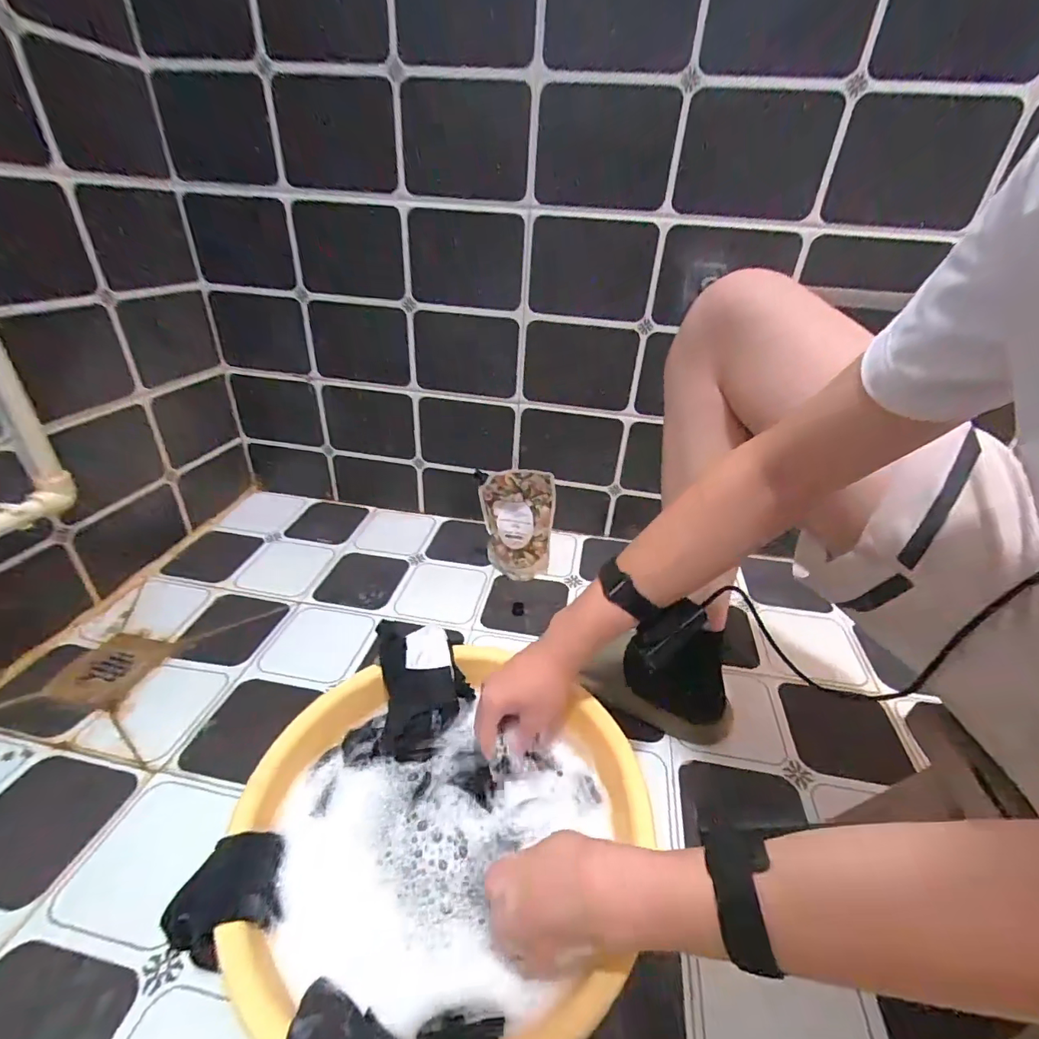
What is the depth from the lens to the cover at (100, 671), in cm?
70.0
